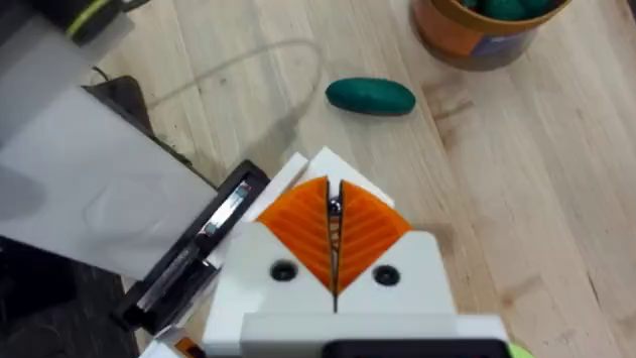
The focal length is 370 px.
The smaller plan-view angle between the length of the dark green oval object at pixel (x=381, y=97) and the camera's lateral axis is 6°.
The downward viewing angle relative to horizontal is 83°.
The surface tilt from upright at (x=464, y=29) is 4°.
